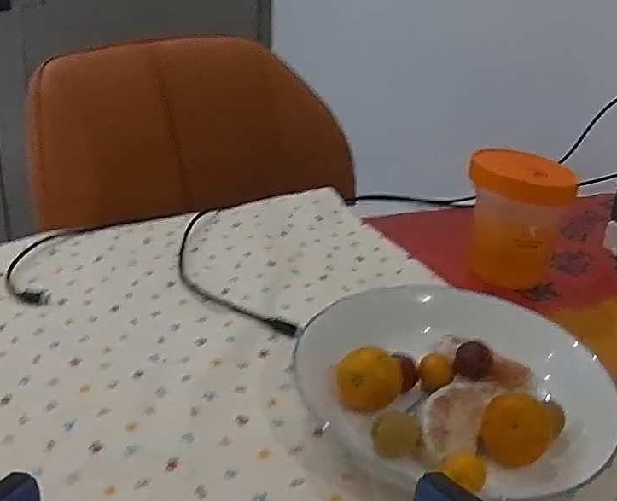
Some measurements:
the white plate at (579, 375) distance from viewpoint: 38.2 centimetres.
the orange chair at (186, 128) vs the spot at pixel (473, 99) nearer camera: The orange chair at (186, 128).
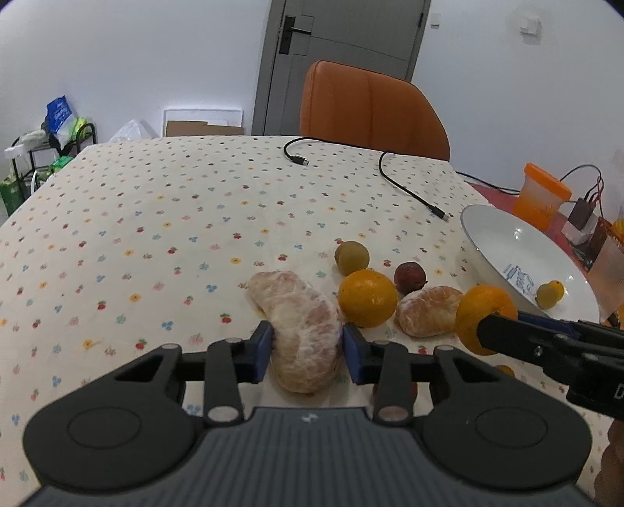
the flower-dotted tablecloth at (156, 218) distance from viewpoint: 23.4 centimetres.
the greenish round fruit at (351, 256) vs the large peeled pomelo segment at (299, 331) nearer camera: The large peeled pomelo segment.
